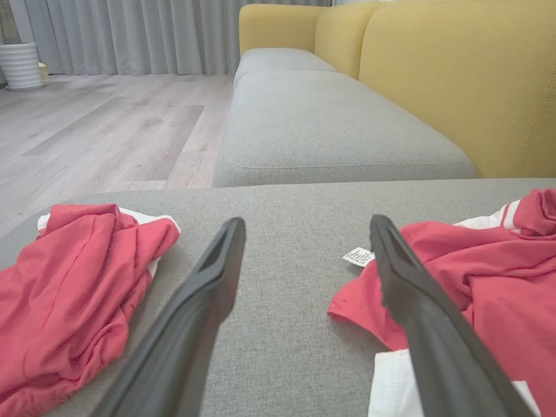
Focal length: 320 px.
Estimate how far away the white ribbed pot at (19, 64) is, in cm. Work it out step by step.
True size ≈ 28.2 cm
Edges: (1, 69), (37, 61)
Apparent size = sqrt((37 - 1)^2 + (69 - 61)^2) = 37 px
Depth = focal length * true size / apparent size = 320 * 28.2 / 37 = 243.9 cm
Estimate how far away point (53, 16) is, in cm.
305.1
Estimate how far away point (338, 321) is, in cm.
24.3
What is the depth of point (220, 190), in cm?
44.5
